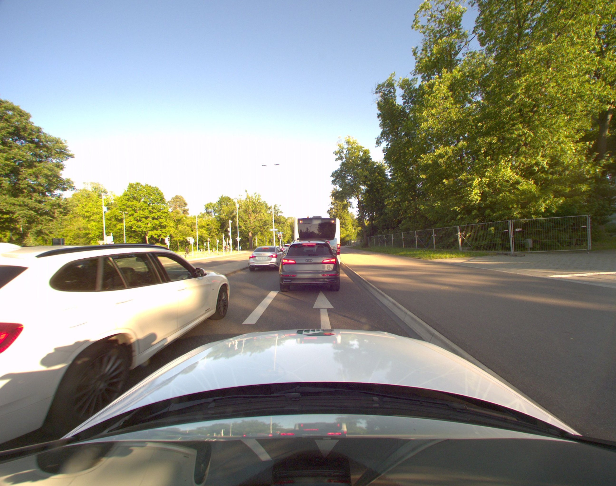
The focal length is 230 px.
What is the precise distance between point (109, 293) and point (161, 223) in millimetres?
80796

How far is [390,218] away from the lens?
3490cm

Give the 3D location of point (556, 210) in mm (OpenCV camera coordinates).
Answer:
(13691, -1748, 12932)

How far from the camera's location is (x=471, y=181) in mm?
17326

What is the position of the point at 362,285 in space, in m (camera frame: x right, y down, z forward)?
(1.75, 1.52, 8.04)

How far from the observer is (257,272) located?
12.5 m

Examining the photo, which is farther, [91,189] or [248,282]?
[91,189]

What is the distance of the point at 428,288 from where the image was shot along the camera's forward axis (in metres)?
6.18

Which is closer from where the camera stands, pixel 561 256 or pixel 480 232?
pixel 561 256

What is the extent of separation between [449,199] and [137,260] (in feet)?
65.9

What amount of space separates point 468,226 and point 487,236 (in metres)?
1.75

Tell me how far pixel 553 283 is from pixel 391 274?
14.5 feet

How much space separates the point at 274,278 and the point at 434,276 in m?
6.37

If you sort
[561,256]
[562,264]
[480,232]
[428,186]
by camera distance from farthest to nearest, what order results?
[428,186] → [480,232] → [561,256] → [562,264]

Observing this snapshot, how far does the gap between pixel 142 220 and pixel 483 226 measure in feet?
255

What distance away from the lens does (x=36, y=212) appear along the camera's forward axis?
25.8 metres

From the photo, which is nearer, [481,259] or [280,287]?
[280,287]

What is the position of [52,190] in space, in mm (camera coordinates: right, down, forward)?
(-30043, -5842, 26645)

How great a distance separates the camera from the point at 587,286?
17.7ft

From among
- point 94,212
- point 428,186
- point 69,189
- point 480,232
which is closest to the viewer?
point 480,232

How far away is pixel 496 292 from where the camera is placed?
545 centimetres

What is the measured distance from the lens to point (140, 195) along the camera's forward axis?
66350mm

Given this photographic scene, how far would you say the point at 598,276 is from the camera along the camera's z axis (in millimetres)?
6365
